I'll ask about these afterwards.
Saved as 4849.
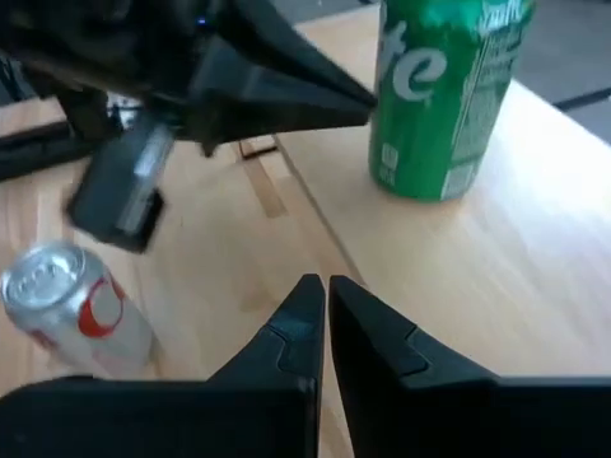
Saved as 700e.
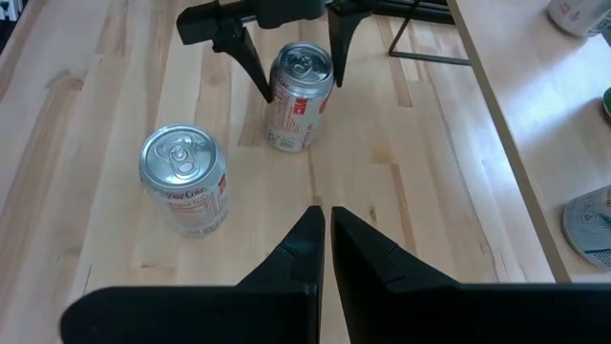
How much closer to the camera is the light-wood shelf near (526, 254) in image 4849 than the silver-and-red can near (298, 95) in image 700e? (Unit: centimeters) 7.3 centimetres
